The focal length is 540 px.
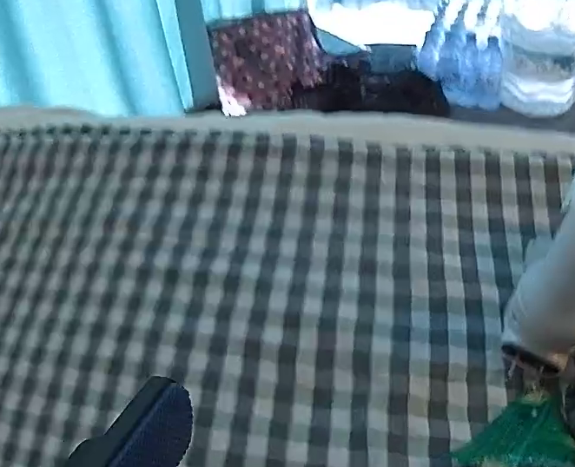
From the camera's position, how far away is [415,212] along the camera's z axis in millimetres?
306

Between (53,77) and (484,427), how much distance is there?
2.706 feet

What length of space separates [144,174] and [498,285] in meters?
0.237

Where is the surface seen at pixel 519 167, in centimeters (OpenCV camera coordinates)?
(14.1, -4.1, 30.6)

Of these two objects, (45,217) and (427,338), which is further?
(45,217)

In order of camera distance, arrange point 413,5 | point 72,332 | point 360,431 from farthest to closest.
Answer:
point 413,5
point 72,332
point 360,431

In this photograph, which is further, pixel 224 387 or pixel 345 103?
pixel 345 103

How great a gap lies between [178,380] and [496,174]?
0.217 metres

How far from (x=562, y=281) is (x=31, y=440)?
26.9 cm

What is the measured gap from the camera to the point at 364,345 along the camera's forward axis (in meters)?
0.254

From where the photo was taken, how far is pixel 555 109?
133.3 centimetres

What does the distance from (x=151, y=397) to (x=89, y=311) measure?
0.713 ft

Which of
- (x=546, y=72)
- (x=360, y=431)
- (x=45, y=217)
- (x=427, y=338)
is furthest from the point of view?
(x=546, y=72)

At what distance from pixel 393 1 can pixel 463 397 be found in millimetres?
1911

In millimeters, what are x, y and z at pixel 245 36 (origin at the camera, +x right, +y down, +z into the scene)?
(-136, -551, 1446)

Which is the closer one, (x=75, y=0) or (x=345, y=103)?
(x=75, y=0)

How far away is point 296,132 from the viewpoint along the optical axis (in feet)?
1.219

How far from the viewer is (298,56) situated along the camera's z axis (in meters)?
1.532

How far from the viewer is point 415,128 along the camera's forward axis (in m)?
0.365

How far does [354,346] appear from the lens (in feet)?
0.833

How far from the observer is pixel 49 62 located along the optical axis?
0.779 metres

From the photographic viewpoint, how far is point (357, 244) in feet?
0.982

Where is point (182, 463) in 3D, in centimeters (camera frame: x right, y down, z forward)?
(-5.2, 10.3, 22.8)
